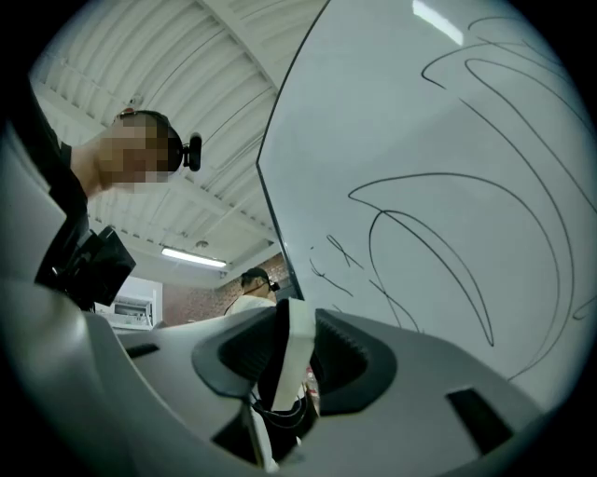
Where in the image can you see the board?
(448, 140)

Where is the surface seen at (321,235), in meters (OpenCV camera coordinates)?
(0.034, -0.003, 0.194)

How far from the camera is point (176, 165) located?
27.5 cm

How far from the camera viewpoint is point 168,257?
222.0 cm

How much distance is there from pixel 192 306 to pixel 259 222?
396.8 centimetres

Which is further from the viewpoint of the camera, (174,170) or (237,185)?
(237,185)

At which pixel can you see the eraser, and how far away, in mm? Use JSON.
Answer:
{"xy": [298, 344], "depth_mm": 82}

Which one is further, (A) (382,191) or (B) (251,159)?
(B) (251,159)

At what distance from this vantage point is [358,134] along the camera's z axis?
0.420ft

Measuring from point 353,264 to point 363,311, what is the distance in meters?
0.06

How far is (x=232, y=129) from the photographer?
1.20 metres

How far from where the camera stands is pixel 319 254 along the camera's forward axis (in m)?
0.20

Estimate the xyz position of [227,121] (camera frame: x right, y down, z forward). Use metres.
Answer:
(-0.714, -1.184, 1.107)

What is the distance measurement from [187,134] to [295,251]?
1755 mm

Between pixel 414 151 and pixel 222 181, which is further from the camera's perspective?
pixel 222 181

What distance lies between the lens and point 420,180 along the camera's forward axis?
0.09 metres

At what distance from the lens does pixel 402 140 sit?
0.09 meters

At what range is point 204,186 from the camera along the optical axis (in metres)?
1.62

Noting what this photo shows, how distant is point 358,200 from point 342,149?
0.07 meters
